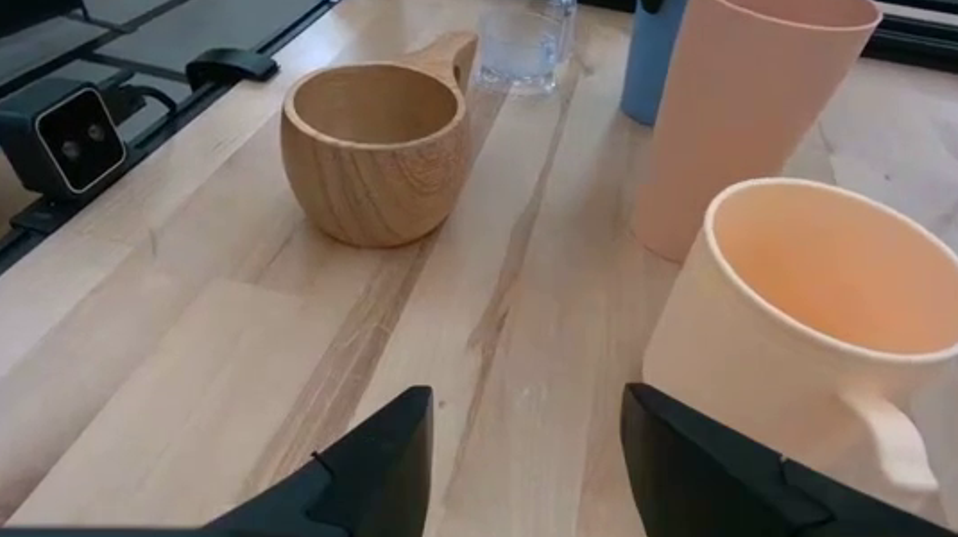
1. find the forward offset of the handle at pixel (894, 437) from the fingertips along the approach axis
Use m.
Roughly 0.035 m
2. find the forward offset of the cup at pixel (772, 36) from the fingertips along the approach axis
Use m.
Roughly 0.148 m
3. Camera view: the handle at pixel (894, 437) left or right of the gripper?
Right
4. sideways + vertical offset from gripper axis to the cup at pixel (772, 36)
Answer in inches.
Right by 4.2 in, up by 3.0 in
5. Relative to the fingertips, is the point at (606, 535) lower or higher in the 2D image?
Lower
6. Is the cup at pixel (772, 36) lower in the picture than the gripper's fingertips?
No
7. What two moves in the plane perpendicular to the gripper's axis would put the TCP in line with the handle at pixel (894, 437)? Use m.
Right by 0.102 m, down by 0.030 m
